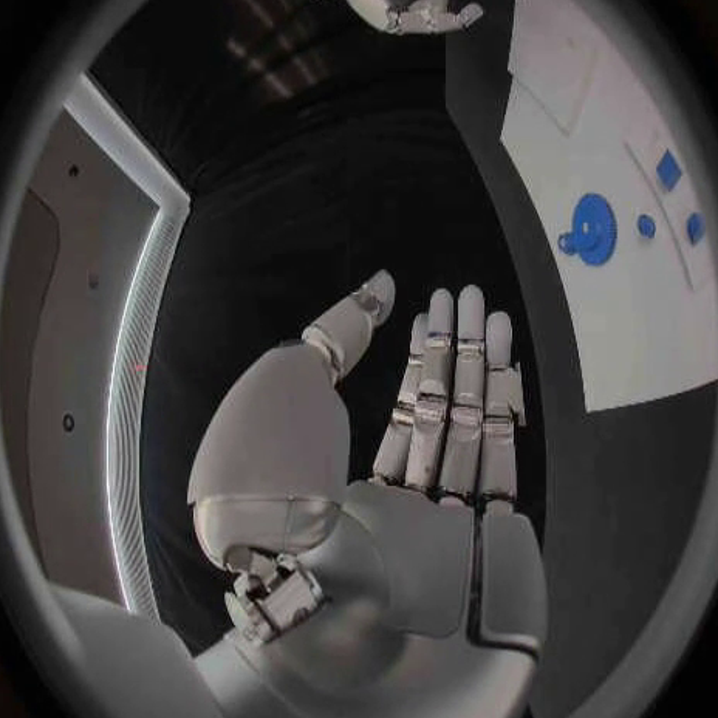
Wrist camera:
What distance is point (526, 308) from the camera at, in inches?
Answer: About 11.8 inches.
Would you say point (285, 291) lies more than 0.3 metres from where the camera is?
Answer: Yep.
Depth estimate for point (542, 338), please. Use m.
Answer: About 0.261 metres.
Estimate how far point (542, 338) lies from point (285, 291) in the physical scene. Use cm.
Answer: About 66.9 centimetres.
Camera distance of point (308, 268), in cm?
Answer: About 62.8 centimetres.
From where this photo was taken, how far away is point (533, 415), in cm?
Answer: About 27.8 centimetres.
